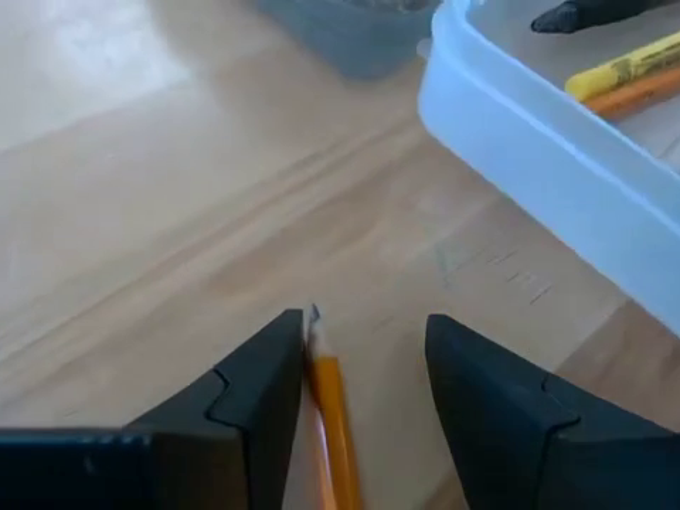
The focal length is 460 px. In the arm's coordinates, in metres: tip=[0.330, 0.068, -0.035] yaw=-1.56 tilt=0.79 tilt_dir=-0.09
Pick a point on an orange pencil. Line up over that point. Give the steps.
Orange pencil: at (326, 411)
Spot straight below the gripper: (364, 351)
Error right in the picture ≈ -0.010 m
Error up in the picture ≈ -0.016 m
Picture right, in the arm's axes = (cos(yaw), sin(yaw)) = (cos(-1.56), sin(-1.56)) = (0.011, -1.000)
Picture up, in the arm's axes = (-sin(yaw), cos(yaw)) = (1.000, 0.011)
Move = error right × picture right + error up × picture up = -0.010 × (0.011, -1.000) + (-0.016) × (1.000, 0.011) = (-0.016, 0.010) m
New position = tip + move = (0.330, 0.068) + (-0.016, 0.010) = (0.314, 0.078) m
Distance to move = √((-0.016)² + 0.010²) = 0.019 m
Lined up already (within 0.02 m)? 0.019 < 0.02, so yes
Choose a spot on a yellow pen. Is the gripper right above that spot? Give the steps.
Yellow pen: at (666, 53)
Spot straight below the gripper: (364, 351)
Error right in the picture ≈ 0.105 m
Error up in the picture ≈ 0.100 m
Picture right, in the arm's axes = (cos(yaw), sin(yaw)) = (cos(-1.56), sin(-1.56)) = (0.011, -1.000)
Picture up, in the arm's axes = (-sin(yaw), cos(yaw)) = (1.000, 0.011)
Move = error right × picture right + error up × picture up = 0.105 × (0.011, -1.000) + 0.100 × (1.000, 0.011) = (0.101, -0.104) m
New position = tip + move = (0.330, 0.068) + (0.101, -0.104) = (0.431, -0.036) m
Distance to move = √(0.101² + (-0.104)²) = 0.145 m
Lined up (within 0.02 m)? 0.145 ≥ 0.02, so no
